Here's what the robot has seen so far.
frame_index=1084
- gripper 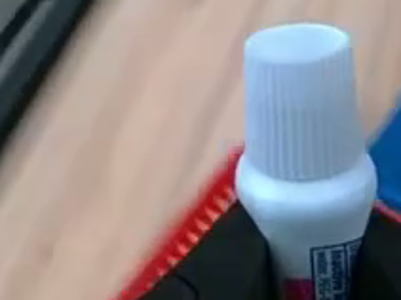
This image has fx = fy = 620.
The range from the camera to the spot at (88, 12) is 46.1 cm.
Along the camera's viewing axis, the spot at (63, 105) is 41.1 cm out.
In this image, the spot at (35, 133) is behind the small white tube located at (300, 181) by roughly 31.9 cm.
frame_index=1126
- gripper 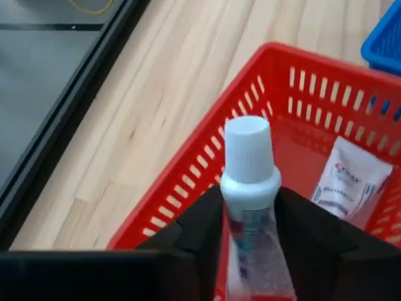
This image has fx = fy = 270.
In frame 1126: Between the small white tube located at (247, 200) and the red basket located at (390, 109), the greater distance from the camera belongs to the red basket.
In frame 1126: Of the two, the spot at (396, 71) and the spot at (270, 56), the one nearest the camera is the spot at (396, 71).
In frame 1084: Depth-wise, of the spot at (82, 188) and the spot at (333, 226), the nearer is the spot at (333, 226).
